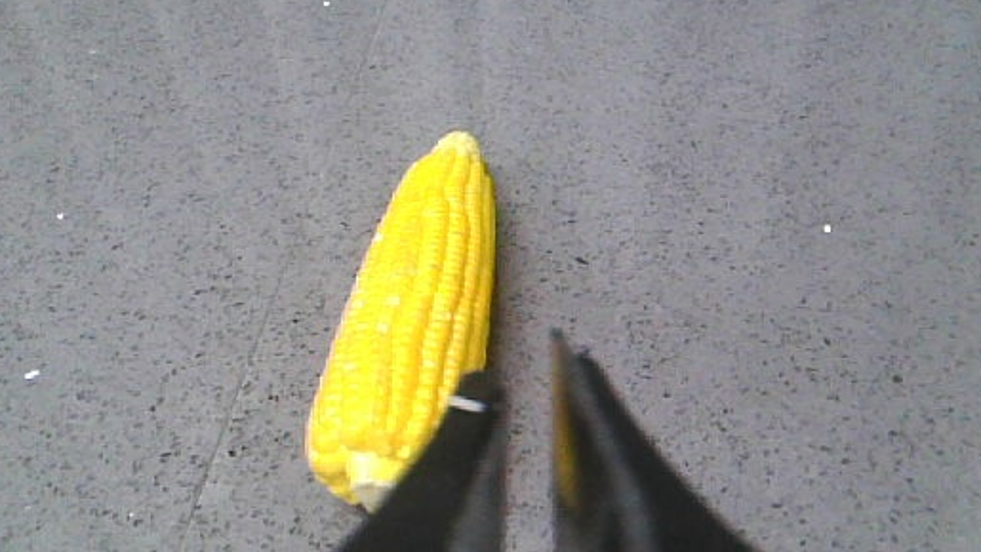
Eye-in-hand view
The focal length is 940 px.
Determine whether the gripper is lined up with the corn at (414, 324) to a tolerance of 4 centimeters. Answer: No
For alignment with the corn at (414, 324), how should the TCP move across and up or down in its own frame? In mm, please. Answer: 37 millimeters to the left and 78 millimeters down
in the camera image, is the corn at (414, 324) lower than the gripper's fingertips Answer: No
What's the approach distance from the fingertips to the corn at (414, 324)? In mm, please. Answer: Approx. 166 millimeters
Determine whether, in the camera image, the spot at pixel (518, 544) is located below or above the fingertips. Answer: Below
